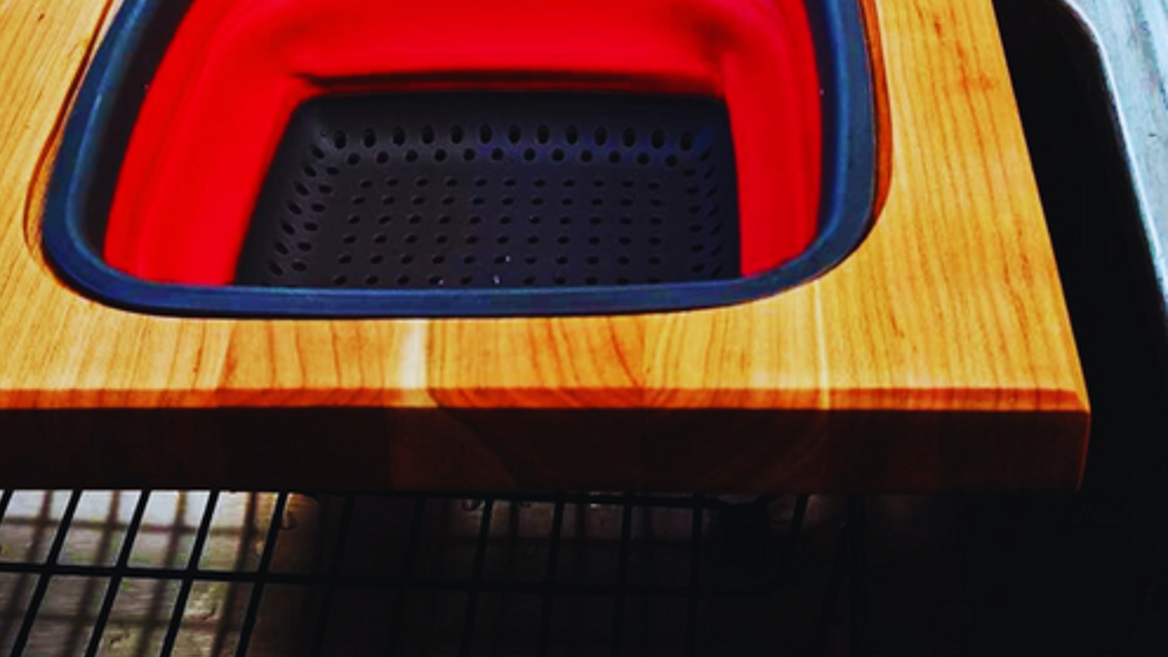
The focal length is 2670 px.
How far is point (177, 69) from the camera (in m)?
0.768
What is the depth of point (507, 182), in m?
0.813
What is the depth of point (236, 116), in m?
0.804
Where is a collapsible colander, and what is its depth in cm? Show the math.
Position in the image: (476, 107)
Endpoints: (67, 135), (865, 71)
Size in the image = √((865 − 67)² + (135 − 71)²) = 801 px
Actual size ≈ 23.8 cm
Distance = focal length × actual size / size in the image = 2670 × 23.8 / 801 = 79.3 cm
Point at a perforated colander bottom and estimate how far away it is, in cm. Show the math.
Position in the image: (495, 191)
Endpoints: (260, 201), (735, 182)
Size in the image = √((735 − 260)² + (201 − 182)²) = 475 px
Actual size ≈ 14.4 cm
Distance = focal length × actual size / size in the image = 2670 × 14.4 / 475 = 80.9 cm
